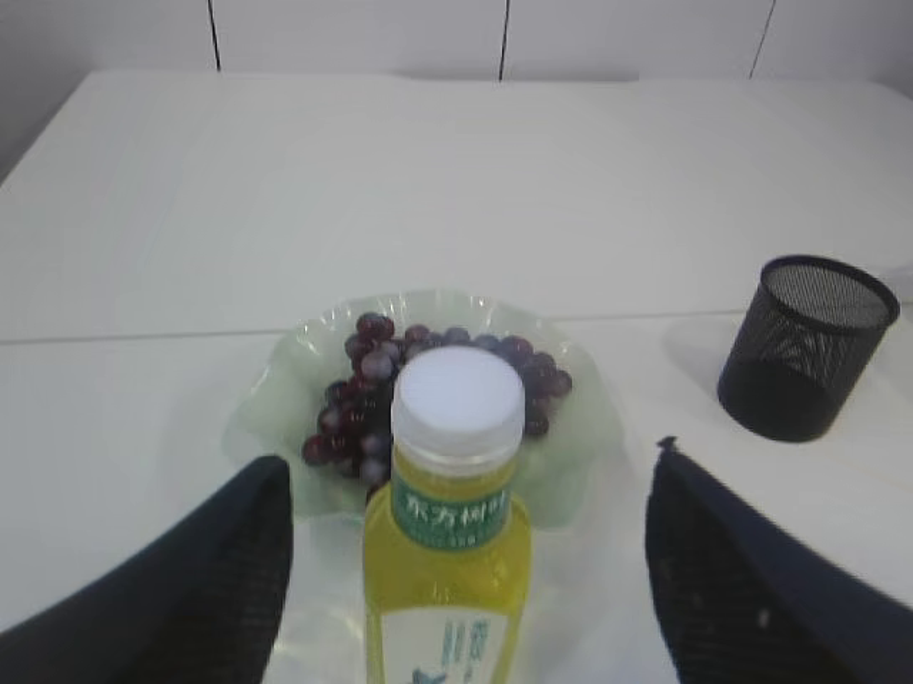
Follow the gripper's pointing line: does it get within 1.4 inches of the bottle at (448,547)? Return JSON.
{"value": false}
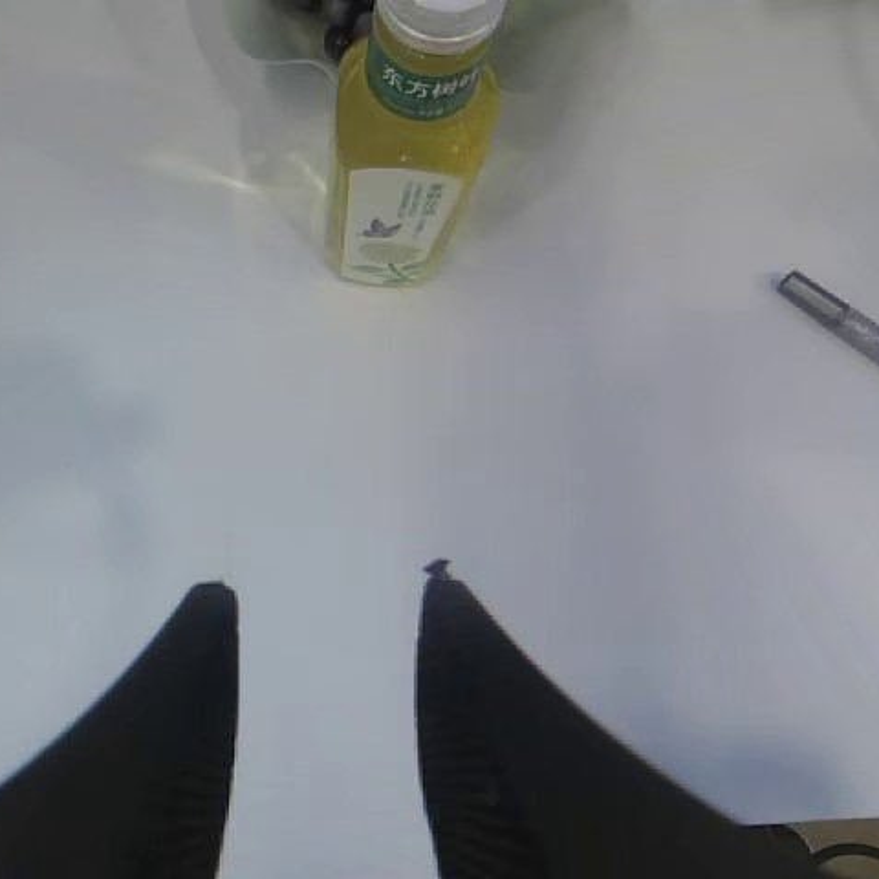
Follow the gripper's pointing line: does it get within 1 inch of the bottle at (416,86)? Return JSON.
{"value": false}
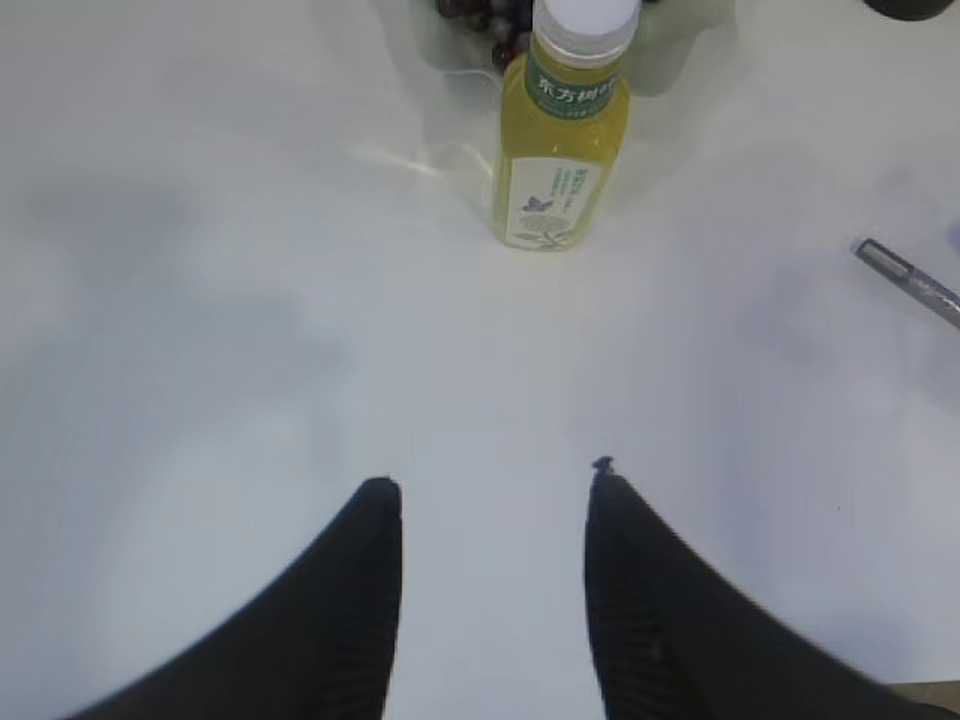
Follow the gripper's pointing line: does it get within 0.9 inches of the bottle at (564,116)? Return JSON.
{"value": false}
